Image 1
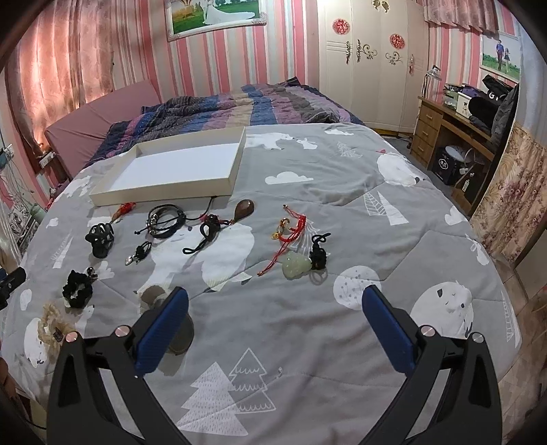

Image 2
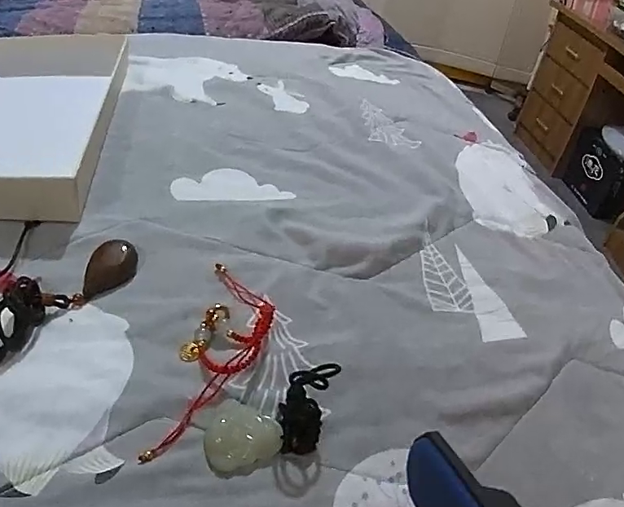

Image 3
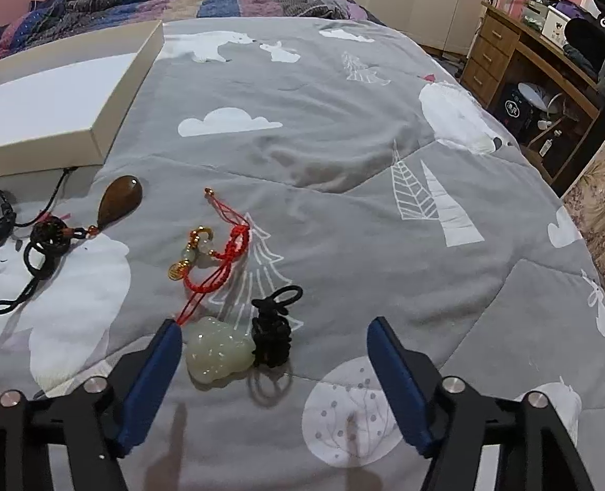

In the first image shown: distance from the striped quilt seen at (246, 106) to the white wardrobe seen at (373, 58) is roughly sixty-eight inches
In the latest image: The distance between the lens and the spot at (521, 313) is seven inches.
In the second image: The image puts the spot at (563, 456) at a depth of nine inches.
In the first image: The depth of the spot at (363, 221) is eleven inches.
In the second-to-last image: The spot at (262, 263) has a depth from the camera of eleven inches.
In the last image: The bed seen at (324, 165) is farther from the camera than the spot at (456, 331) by two inches.
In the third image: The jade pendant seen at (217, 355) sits five inches from the camera.
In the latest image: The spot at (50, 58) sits eleven inches from the camera.
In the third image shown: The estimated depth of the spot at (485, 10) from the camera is sixty-one inches.
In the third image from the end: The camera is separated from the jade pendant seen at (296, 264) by nine inches.
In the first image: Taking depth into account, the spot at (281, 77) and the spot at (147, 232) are one hundred seventeen inches apart.
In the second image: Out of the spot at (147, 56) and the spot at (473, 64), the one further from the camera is the spot at (473, 64).
